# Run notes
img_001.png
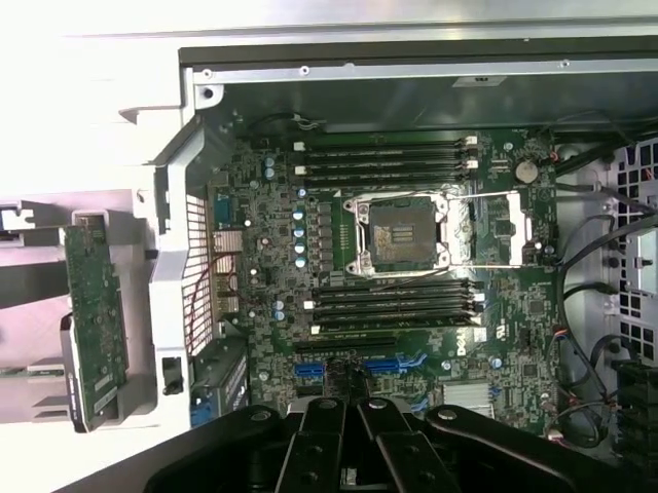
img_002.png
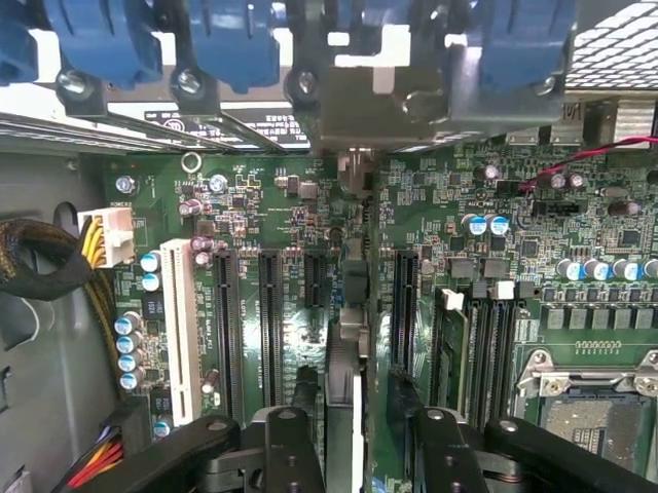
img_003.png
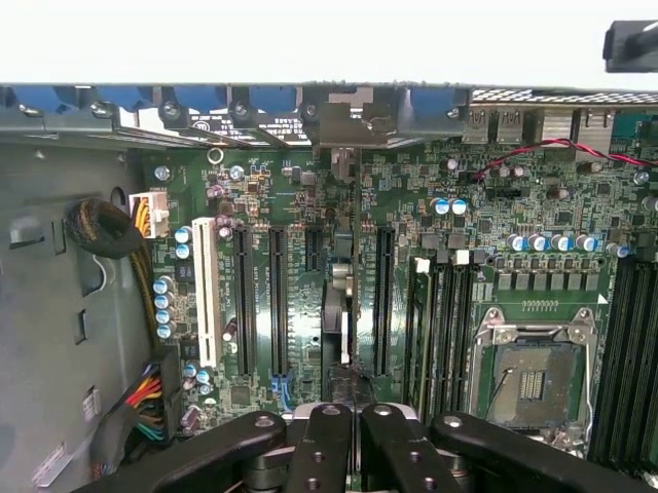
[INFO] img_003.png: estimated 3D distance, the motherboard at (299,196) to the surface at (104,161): 10.0cm
